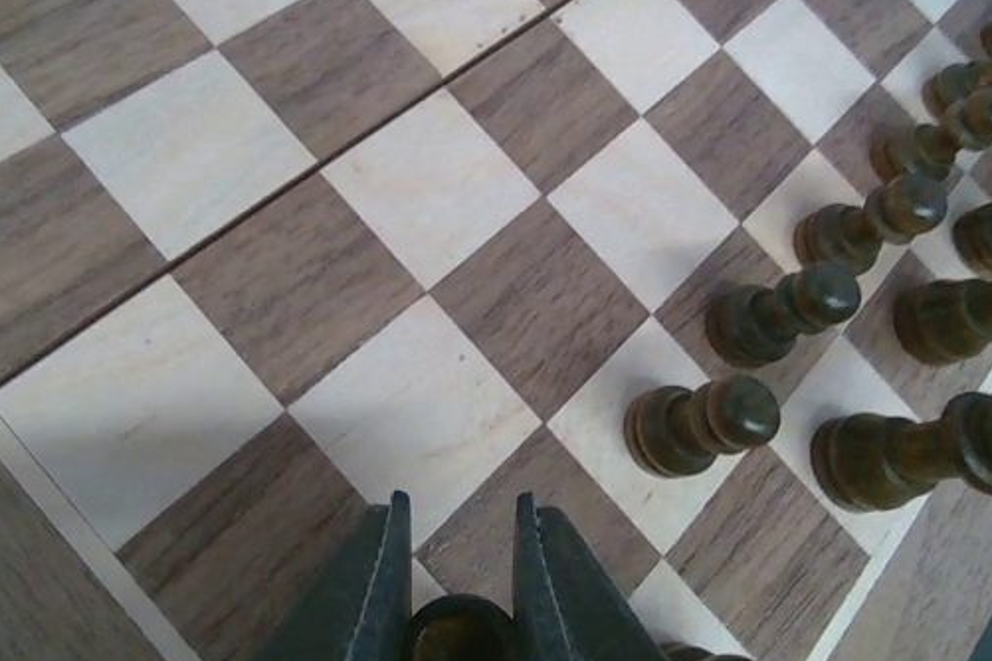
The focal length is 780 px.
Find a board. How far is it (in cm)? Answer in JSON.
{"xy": [335, 161], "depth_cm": 13.6}
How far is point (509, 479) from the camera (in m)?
0.126
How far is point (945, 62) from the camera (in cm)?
19.2
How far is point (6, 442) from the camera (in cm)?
10.8
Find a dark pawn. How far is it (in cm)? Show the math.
Pixel: (755, 323)
Edges: (708, 338), (860, 293)
Size in the image = √((860 - 708)² + (338 - 293)²) = 159 px
True size ≈ 2.8 cm
Depth = focal length · true size / size in the image = 780 · 2.8 / 159 = 13.7 cm
